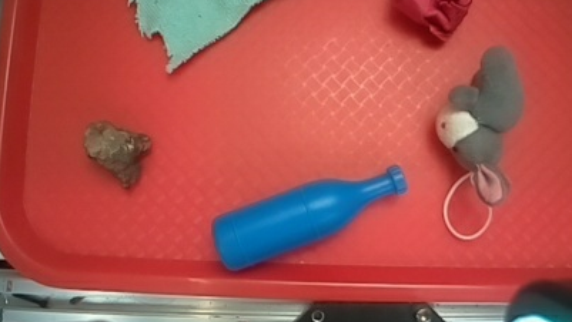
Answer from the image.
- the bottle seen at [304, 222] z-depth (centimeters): 25.0
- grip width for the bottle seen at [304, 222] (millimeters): 30
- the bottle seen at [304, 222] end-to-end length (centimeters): 10.9
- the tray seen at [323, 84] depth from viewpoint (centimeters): 28.5
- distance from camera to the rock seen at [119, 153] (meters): 0.253
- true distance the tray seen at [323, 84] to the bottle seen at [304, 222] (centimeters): 8.7
